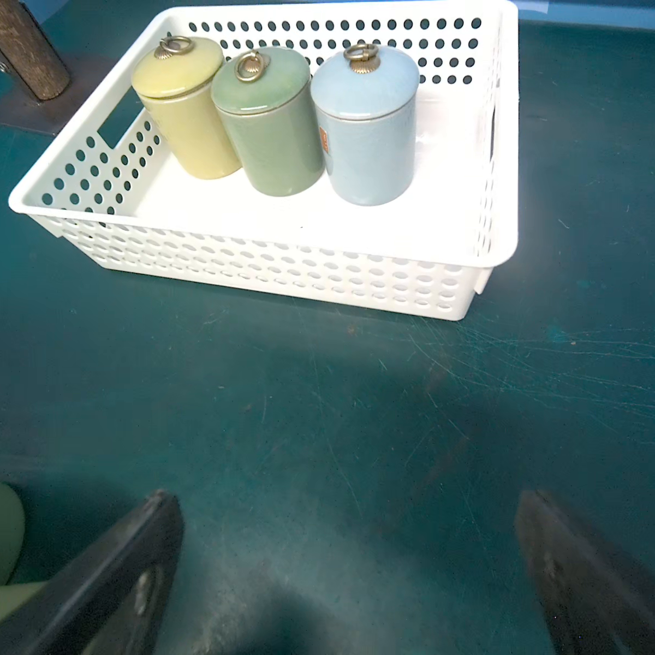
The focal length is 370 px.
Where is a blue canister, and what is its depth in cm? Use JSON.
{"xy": [366, 83], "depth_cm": 26.3}
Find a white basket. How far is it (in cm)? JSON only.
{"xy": [406, 255], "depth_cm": 21.3}
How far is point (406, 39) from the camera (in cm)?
34.2
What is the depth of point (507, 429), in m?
0.24
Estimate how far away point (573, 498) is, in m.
0.22
